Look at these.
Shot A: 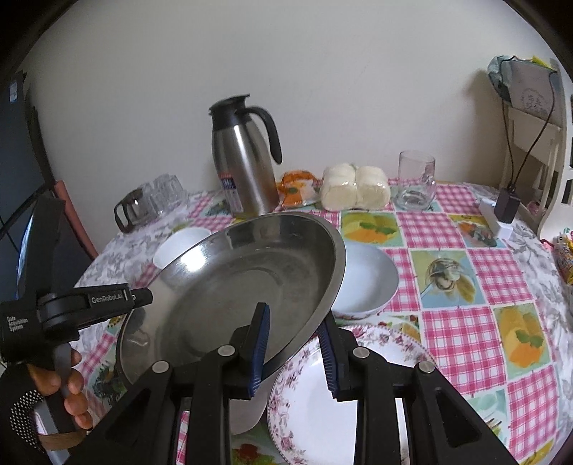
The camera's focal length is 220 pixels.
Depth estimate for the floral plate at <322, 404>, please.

about 0.188 metres

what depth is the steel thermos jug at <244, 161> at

about 0.415 metres

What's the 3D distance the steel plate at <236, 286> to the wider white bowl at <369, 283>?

about 0.173 metres

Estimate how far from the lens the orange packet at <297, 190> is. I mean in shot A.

about 0.470 metres

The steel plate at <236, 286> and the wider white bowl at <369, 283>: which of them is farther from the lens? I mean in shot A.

the wider white bowl

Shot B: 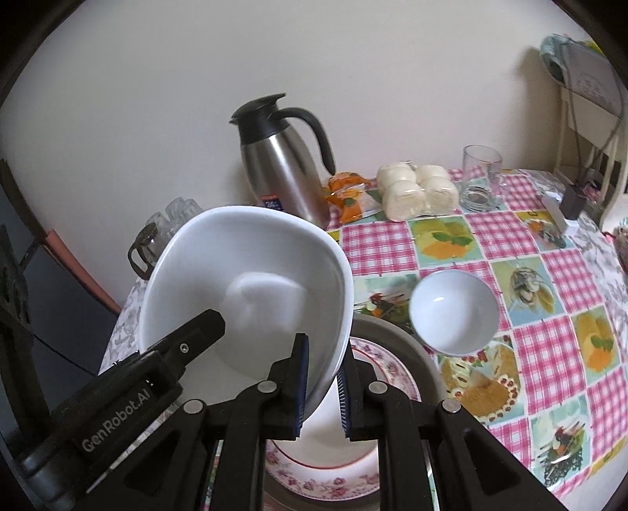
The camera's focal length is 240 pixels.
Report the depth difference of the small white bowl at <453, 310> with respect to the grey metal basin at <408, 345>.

about 0.049 metres

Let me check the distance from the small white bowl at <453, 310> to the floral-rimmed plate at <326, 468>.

about 0.239 metres

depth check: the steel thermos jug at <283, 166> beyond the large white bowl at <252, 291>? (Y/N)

Y

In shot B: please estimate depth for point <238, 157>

about 0.534 metres

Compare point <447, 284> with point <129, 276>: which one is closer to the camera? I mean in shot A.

point <447, 284>

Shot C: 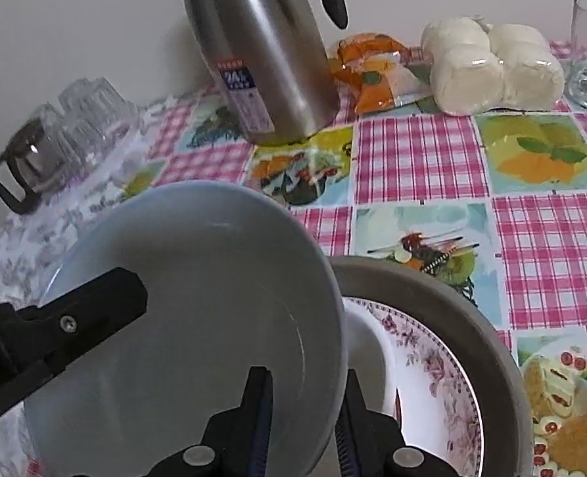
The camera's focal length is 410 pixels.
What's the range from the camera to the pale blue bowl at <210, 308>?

about 0.138 metres

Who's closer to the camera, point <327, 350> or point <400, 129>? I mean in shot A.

point <327, 350>

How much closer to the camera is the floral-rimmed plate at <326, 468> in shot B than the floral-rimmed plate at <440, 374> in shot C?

0.053 metres

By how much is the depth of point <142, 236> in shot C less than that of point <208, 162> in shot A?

0.491 metres

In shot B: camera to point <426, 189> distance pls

about 0.369 metres

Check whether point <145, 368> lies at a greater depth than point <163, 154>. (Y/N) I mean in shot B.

N

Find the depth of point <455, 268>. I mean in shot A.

about 0.282 metres

